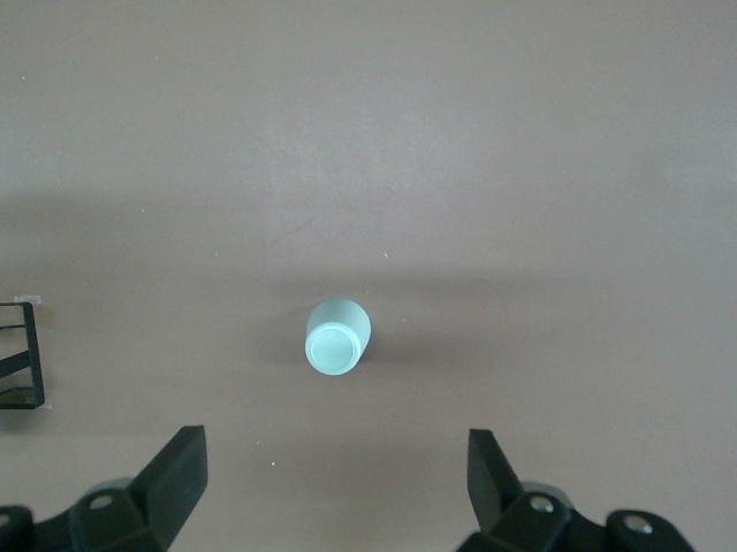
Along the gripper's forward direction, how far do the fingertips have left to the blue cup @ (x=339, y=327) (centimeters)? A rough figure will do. The blue cup @ (x=339, y=327) is 28 cm ahead.
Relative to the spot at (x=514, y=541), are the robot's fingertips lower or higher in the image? In the image, the robot's fingertips appear higher than the spot at (x=514, y=541).
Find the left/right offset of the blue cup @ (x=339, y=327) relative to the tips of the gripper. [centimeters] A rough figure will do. That's 2 cm to the left.
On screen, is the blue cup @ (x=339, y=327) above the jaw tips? Yes.
